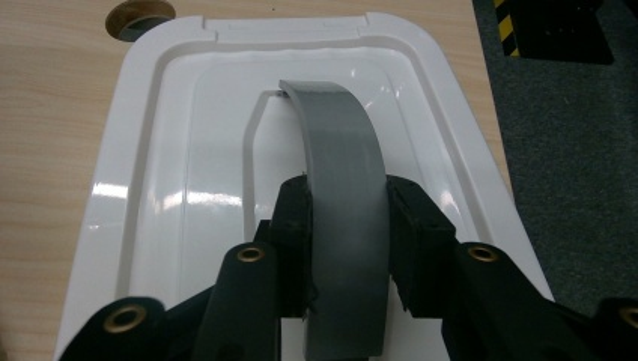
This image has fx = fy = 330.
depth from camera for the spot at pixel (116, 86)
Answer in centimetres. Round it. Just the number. 20
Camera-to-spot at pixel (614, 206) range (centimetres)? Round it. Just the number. 85
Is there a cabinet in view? Nope
